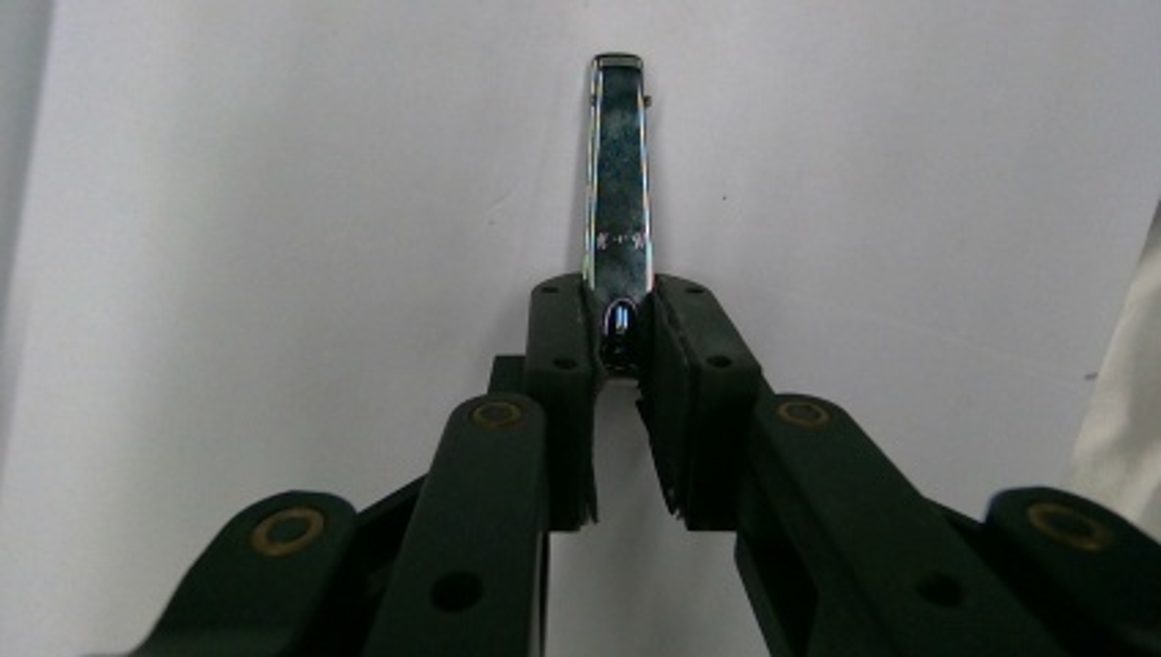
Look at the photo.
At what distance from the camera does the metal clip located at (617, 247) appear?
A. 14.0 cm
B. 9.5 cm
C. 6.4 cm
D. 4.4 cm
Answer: B
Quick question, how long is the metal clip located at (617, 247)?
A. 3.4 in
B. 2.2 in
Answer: B
